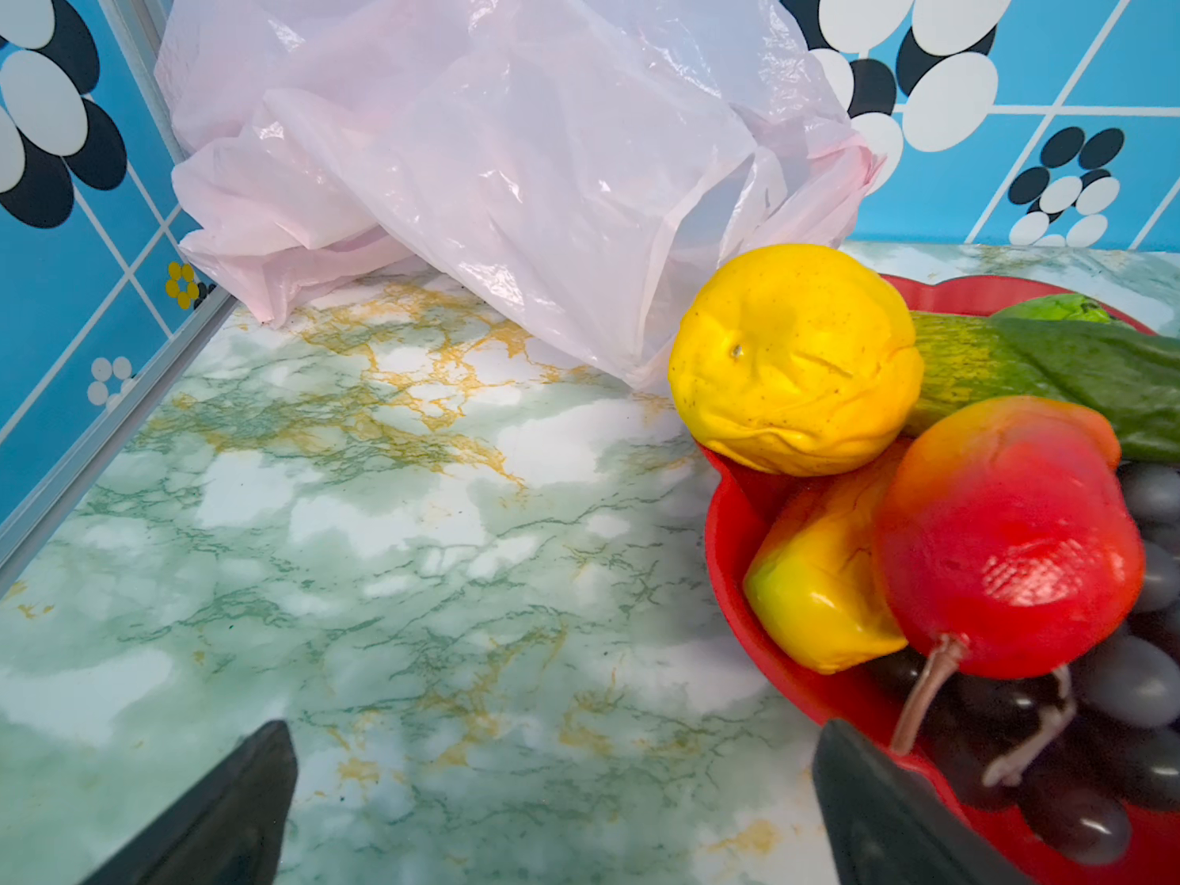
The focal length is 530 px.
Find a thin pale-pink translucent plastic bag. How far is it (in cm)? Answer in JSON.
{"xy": [704, 140], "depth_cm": 21.2}
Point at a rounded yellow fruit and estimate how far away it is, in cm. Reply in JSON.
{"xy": [794, 358], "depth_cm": 15.3}
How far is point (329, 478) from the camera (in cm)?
24.6
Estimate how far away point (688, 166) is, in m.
0.212
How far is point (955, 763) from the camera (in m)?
0.140
